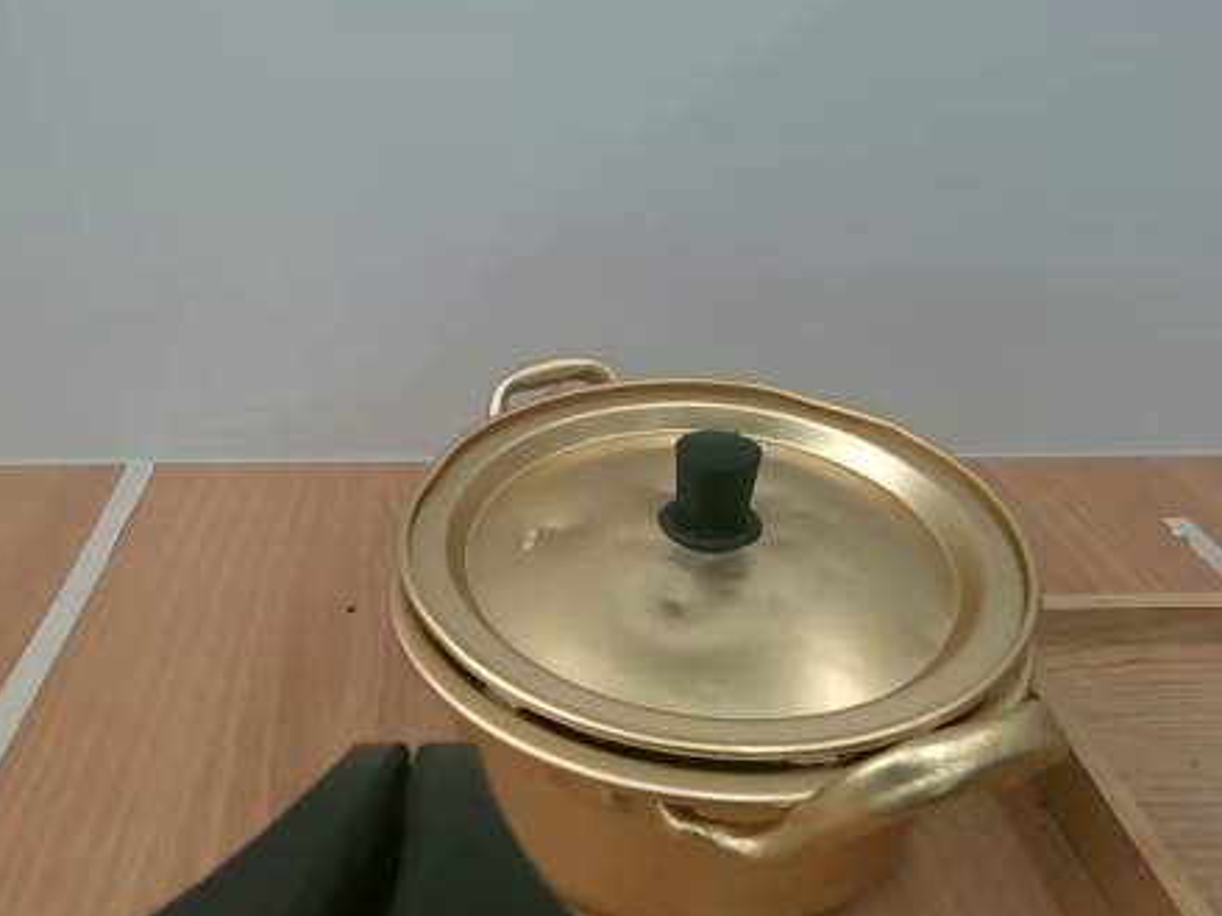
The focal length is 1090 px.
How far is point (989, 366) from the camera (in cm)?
48.4
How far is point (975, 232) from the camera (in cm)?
45.2
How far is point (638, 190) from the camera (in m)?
0.44
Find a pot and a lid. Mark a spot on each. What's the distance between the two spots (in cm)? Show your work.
Pot: pixel (730, 613), depth ≈ 26.7 cm
Lid: pixel (688, 566), depth ≈ 28.1 cm
Difference in the image plane ≈ 1.4 cm
Depth difference = 28.1 - 26.7 = 1.4 cm
Distance = √(difference in the image plane² + depth difference²) = √(1.4² + 1.4²) = 2.0 cm
